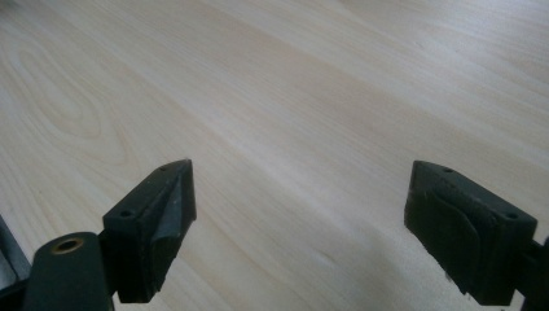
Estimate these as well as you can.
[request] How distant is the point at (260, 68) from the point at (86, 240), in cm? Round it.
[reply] Around 15 cm, point to point.
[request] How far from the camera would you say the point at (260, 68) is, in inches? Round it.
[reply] Close to 7 in.
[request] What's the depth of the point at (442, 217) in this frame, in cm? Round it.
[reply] 8 cm, roughly.
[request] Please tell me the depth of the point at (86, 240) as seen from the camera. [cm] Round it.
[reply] 6 cm or so.
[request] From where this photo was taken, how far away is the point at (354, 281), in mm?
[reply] I'd estimate 124 mm.
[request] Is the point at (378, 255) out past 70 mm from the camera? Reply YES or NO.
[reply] YES
